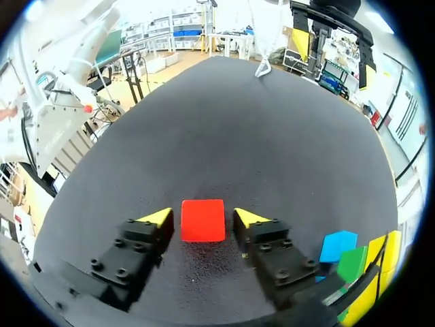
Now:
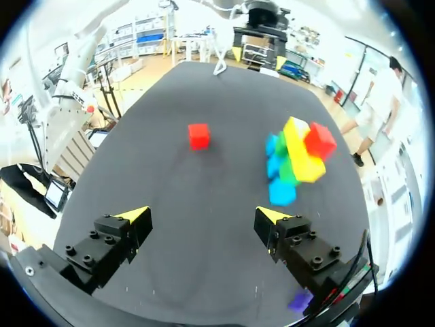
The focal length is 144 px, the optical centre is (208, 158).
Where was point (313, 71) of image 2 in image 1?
[353, 88]
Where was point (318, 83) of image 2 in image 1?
[356, 101]
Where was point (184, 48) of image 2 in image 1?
[223, 46]
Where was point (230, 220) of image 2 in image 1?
out of view
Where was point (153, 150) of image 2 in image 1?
[119, 220]
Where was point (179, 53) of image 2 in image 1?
[217, 51]
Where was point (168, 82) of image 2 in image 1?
[185, 80]
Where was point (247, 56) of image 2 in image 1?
[288, 63]
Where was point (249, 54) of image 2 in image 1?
[289, 61]
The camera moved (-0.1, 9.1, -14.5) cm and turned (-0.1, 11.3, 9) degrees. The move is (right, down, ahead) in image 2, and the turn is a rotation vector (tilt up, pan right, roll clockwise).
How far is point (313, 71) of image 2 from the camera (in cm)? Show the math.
In image 1: (353, 88)
Lens distortion: too large to triangulate
Depth by eye ≈ 289.3 cm
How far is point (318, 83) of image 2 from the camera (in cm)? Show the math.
In image 1: (356, 101)
Lens distortion: too large to triangulate
Depth by eye ≈ 308.1 cm
